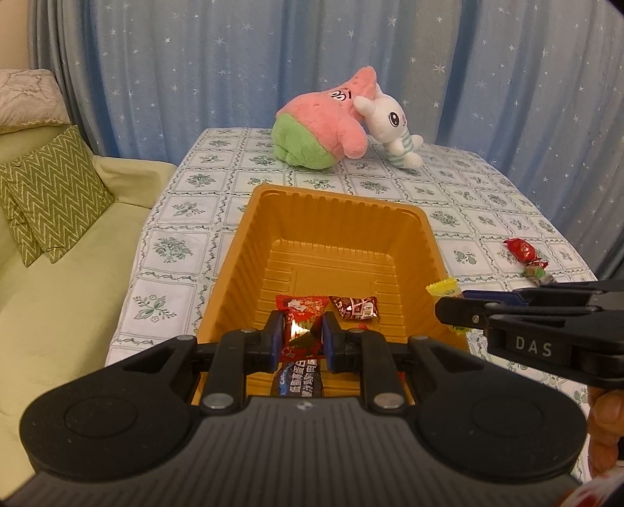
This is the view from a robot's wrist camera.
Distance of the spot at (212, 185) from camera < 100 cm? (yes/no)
yes

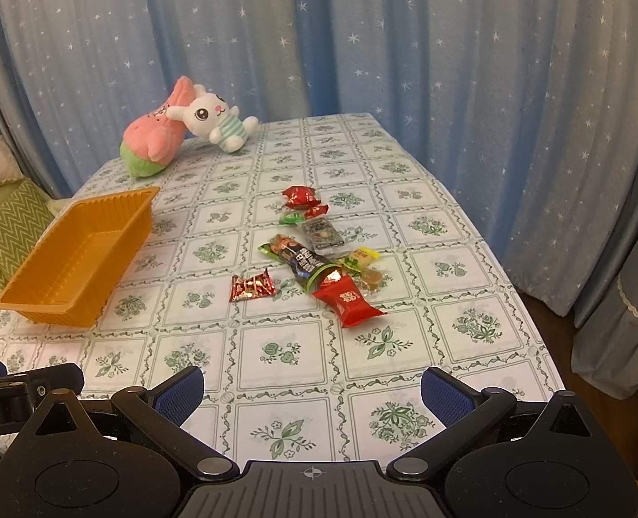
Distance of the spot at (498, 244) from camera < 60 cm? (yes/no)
no

